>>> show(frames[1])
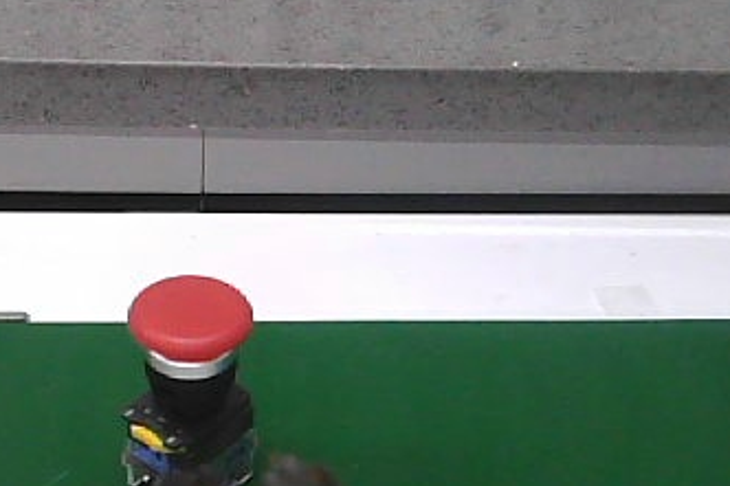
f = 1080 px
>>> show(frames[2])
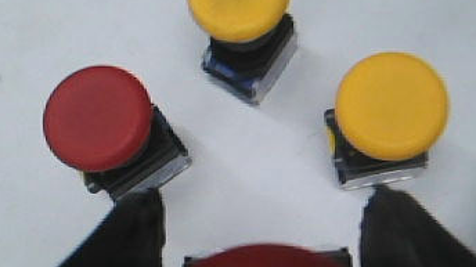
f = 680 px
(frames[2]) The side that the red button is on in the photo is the left.
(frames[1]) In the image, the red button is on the left.
